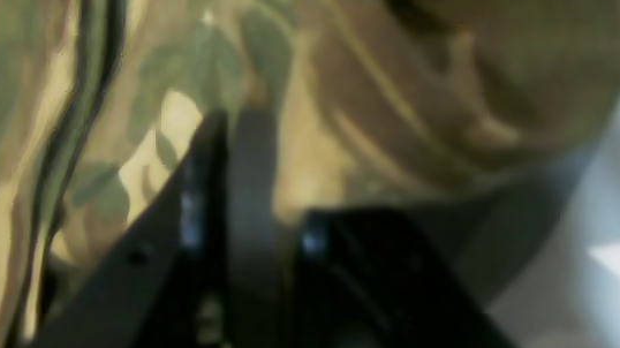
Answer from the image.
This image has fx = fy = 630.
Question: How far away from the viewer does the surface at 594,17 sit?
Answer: about 99 millimeters

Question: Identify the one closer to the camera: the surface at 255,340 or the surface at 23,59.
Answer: the surface at 255,340

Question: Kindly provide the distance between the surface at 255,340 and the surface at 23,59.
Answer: about 122 millimeters

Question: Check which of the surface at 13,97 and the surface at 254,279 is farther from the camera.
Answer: the surface at 13,97

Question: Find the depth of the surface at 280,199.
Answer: about 95 millimeters

